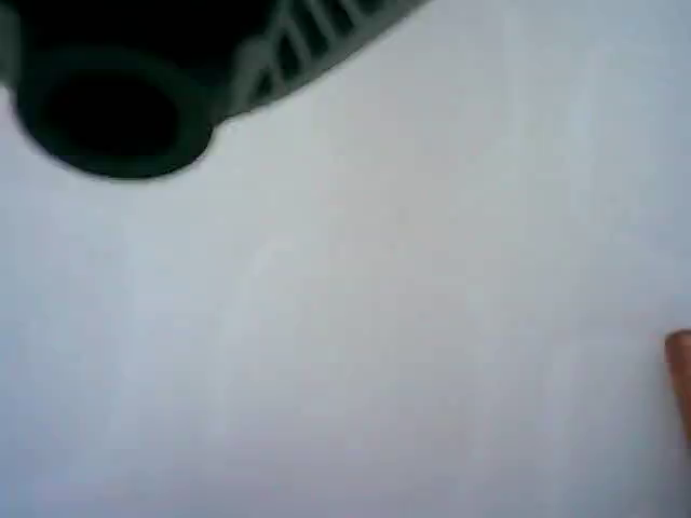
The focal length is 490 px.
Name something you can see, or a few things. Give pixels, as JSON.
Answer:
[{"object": "black sleeve", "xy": [107, 112]}]

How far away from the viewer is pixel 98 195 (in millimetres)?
235
